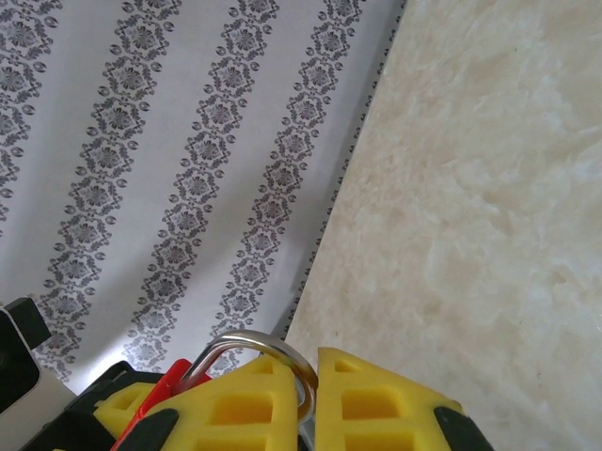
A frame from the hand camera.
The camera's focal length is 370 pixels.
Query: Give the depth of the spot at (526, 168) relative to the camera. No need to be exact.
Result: ~297 millimetres
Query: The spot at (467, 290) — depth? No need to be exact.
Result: ~318 millimetres
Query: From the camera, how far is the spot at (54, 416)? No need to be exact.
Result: ~170 millimetres
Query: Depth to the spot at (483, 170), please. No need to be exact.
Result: ~336 millimetres
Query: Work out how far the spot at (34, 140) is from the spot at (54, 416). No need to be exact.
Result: ~473 millimetres
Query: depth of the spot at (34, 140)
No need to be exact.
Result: ~507 millimetres
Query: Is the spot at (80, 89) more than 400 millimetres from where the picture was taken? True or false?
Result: true
